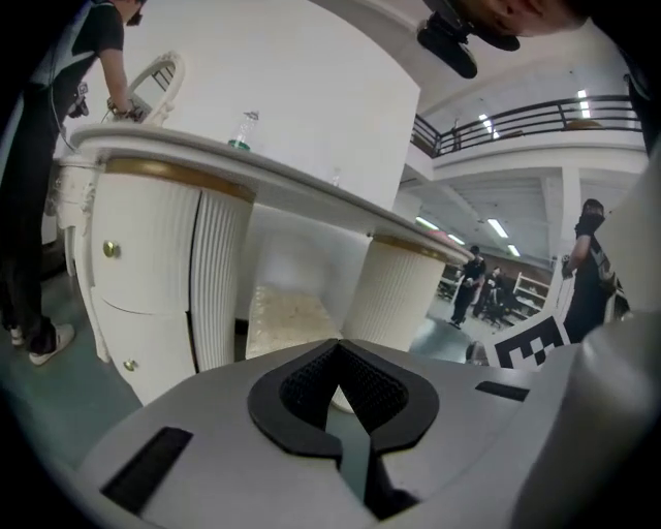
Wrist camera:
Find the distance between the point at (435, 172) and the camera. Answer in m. 2.210 meters
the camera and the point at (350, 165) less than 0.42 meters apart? nope
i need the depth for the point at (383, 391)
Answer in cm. 6.9 centimeters
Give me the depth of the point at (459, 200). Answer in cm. 255.1 centimeters
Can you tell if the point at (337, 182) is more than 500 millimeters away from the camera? yep
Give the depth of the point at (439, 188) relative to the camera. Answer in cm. 238.6 centimeters
